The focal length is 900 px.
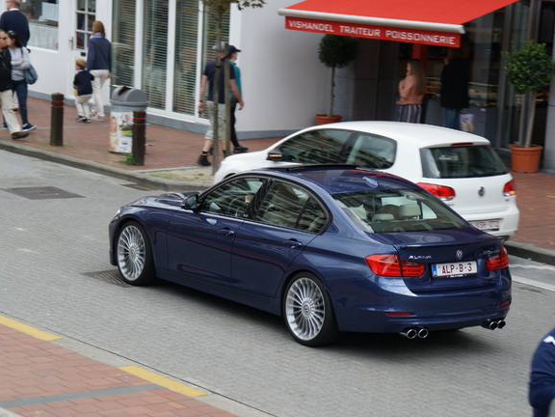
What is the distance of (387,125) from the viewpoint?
428 inches

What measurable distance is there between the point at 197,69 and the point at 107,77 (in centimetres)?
230

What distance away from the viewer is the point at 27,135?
1806 centimetres

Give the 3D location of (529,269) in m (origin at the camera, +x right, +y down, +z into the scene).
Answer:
(2.90, 0.71, 10.38)

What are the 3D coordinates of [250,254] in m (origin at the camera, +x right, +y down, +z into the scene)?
(-0.23, 0.38, 7.59)

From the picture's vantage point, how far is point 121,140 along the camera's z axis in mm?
16703

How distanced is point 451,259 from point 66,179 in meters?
9.30

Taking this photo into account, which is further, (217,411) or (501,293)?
(501,293)

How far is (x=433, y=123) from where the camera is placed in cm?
1990

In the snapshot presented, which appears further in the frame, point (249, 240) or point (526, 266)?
point (526, 266)

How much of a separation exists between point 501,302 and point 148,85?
632 inches

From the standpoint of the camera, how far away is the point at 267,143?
63.7ft

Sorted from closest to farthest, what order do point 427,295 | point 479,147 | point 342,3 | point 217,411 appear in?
point 217,411 < point 427,295 < point 479,147 < point 342,3

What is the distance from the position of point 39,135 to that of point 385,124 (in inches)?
385

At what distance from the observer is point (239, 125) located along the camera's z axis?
1974 cm

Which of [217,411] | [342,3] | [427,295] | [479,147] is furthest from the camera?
[342,3]

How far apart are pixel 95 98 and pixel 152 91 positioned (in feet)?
4.78

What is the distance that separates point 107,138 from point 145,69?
384 centimetres

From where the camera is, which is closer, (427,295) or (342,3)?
(427,295)

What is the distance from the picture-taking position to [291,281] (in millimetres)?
7281

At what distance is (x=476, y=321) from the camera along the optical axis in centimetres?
698

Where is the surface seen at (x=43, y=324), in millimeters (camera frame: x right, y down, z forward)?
(-1904, 946, 7362)

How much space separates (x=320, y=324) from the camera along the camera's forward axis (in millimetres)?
7065
